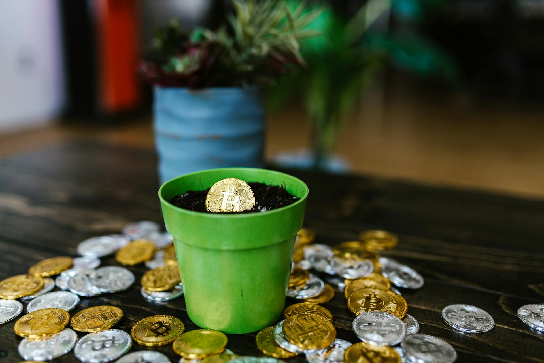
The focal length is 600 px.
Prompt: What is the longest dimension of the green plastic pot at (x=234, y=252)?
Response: 112 mm

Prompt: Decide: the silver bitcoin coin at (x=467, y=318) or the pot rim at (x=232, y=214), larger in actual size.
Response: The pot rim

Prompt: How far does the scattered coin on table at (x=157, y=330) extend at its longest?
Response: 38 mm

